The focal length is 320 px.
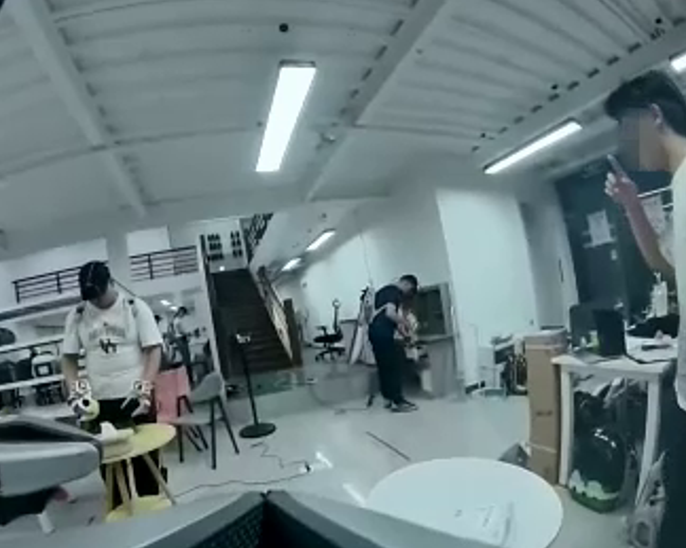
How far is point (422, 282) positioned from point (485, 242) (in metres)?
0.905

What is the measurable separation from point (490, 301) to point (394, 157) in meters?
1.985

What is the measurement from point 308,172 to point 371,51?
1.756m

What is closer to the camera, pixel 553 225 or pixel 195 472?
pixel 195 472

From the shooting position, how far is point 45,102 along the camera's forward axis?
56.88 inches

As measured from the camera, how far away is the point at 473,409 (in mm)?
3036

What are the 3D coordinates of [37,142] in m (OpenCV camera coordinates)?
(-2.213, -1.139, 1.712)

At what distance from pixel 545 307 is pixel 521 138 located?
212.4cm

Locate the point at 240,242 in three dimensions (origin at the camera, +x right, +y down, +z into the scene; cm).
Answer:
(-155.7, -52.3, 479.0)

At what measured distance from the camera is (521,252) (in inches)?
160.34

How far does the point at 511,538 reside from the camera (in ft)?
1.716

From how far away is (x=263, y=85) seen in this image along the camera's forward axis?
2.161 meters

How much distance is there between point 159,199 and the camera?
341.8cm

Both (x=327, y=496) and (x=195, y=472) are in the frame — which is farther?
(x=195, y=472)

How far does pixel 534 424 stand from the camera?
1.697 metres

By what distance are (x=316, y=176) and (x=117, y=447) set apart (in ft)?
10.365

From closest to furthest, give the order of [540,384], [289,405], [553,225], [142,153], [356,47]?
[540,384] → [356,47] → [142,153] → [289,405] → [553,225]

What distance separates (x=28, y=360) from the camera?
231.6 centimetres

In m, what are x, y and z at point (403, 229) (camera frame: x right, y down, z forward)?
(0.800, -0.591, 4.361)

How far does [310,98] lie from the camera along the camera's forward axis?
2.445m

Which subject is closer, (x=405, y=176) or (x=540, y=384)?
(x=540, y=384)

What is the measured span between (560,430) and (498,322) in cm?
230.2

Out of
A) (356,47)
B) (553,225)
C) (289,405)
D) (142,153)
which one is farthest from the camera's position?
(553,225)
